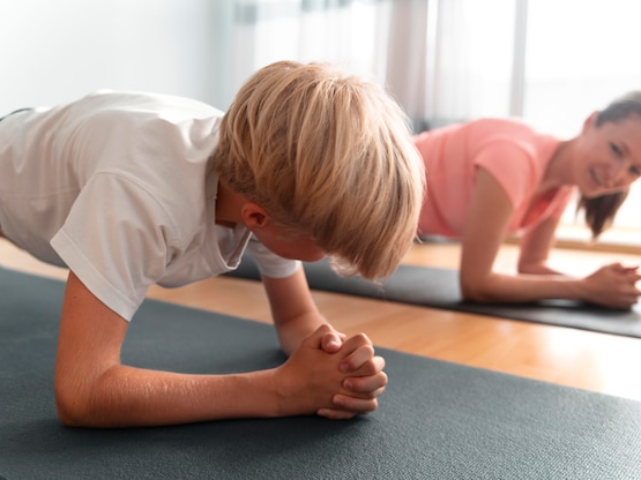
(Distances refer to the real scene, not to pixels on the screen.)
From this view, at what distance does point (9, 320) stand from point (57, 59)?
207cm

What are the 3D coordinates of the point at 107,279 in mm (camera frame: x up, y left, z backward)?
(-45, 238, -733)

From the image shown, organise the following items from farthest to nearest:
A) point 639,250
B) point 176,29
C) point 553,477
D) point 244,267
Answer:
point 176,29 → point 639,250 → point 244,267 → point 553,477

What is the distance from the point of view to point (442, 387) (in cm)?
97

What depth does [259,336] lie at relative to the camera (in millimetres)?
1225

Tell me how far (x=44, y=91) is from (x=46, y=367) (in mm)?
2297

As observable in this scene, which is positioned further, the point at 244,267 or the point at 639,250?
the point at 639,250

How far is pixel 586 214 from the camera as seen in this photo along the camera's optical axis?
67.1 inches

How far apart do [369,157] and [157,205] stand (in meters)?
0.25

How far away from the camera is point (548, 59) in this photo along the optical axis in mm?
3000

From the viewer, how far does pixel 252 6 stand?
371 cm

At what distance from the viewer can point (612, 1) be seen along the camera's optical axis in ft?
9.18

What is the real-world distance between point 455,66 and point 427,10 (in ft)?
0.95

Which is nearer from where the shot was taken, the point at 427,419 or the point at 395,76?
the point at 427,419

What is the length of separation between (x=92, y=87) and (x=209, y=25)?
911mm

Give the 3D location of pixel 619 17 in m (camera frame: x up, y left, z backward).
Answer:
(0.96, -1.29, -2.79)

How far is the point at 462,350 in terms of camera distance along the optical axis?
1.19m

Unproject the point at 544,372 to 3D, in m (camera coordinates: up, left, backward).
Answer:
(-0.22, -0.37, -1.07)

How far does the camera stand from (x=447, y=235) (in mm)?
1850

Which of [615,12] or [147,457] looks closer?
[147,457]

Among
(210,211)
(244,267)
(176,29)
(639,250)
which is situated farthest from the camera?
(176,29)

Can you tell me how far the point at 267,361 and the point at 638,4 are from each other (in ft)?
8.23

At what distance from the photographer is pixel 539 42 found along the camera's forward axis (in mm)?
2970
